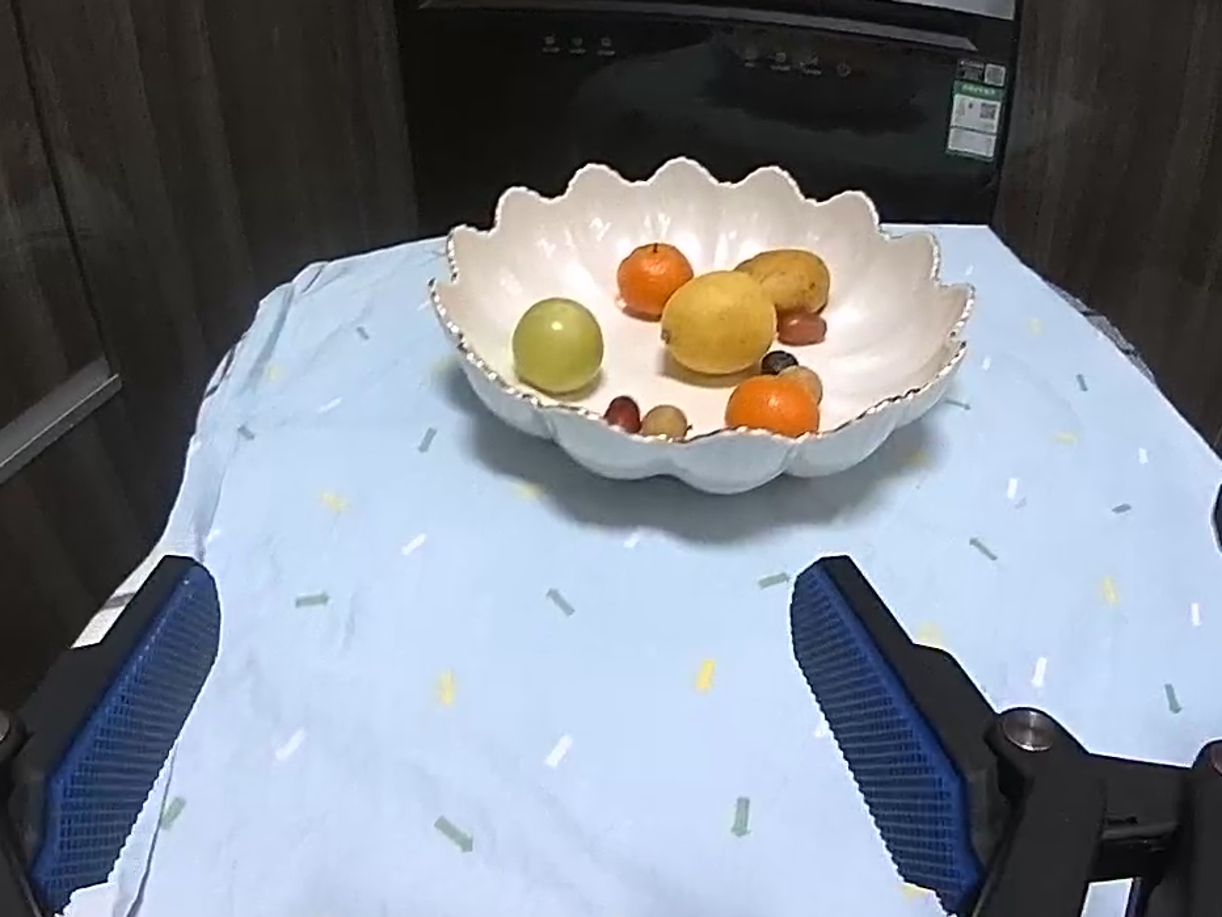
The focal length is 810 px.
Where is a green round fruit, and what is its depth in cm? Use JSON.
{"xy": [553, 339], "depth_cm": 40.2}
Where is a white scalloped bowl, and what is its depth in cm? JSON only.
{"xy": [889, 357], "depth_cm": 40.9}
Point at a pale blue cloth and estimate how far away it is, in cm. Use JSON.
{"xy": [445, 896], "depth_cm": 20.7}
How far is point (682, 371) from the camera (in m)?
0.432
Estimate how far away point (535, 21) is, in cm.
71.4
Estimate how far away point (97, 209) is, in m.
0.558
